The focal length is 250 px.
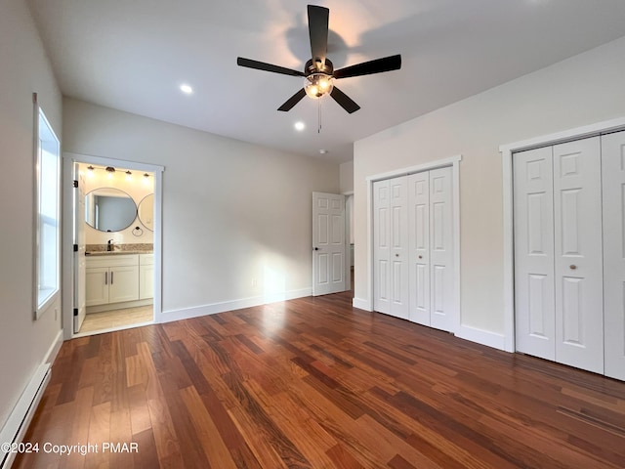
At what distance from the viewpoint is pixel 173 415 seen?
1.69m

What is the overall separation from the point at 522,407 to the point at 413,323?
1722 millimetres

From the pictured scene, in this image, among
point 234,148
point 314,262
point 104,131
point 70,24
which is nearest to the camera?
point 70,24

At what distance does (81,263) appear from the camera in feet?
10.5

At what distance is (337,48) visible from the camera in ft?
7.10

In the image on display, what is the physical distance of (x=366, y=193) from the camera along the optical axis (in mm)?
4129

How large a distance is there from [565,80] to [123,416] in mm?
4490

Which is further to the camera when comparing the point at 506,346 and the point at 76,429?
the point at 506,346

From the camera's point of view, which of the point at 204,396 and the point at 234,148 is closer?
the point at 204,396

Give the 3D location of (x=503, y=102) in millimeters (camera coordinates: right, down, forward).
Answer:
(2024, -1403, 2670)

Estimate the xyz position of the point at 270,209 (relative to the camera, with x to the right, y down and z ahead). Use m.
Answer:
(-0.78, -0.46, 4.62)

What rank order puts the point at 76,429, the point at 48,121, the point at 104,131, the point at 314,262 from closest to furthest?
1. the point at 76,429
2. the point at 48,121
3. the point at 104,131
4. the point at 314,262

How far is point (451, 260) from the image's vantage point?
3.10 metres

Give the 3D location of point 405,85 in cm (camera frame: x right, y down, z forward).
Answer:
(99, -158, 267)

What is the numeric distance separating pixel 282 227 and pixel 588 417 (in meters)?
4.15

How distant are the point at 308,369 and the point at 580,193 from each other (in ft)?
9.57

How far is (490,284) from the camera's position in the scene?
276cm

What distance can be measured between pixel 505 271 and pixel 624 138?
1.41 m

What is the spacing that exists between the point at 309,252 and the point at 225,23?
382 cm

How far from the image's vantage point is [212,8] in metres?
1.79

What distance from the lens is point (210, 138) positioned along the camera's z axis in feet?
13.0

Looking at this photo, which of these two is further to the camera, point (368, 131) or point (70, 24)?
point (368, 131)

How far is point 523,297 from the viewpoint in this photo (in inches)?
102
